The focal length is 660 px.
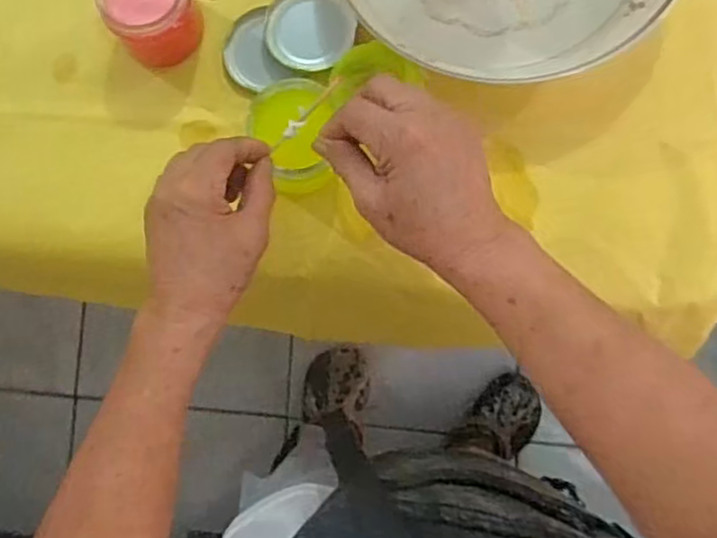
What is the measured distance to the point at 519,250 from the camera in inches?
14.54

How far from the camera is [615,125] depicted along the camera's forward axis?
0.52m

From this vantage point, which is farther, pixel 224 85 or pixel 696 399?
pixel 224 85

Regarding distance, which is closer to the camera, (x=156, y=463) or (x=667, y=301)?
(x=156, y=463)

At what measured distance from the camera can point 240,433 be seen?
4.127ft

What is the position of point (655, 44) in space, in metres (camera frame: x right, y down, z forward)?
(0.205, -0.163, 0.510)

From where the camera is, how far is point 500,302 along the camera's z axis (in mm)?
368

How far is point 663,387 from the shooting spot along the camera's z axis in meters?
0.35

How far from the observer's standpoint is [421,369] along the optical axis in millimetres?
1190

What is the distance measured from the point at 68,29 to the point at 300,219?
0.788 ft

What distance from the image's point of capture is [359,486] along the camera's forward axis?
1.497 feet

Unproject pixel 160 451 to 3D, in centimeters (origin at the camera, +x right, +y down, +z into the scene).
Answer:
(-11.2, 10.1, 36.2)

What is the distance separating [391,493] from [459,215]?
18.5 centimetres

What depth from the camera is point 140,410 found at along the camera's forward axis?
1.174 ft

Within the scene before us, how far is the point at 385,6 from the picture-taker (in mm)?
486

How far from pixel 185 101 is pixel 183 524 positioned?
0.92 meters

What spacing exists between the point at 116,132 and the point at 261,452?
0.89 meters

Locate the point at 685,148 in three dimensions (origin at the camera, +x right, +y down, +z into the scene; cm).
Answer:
(22.3, -8.8, 51.5)

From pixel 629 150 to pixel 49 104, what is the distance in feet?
1.44

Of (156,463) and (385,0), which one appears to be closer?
(156,463)

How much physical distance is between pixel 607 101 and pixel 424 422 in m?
0.77
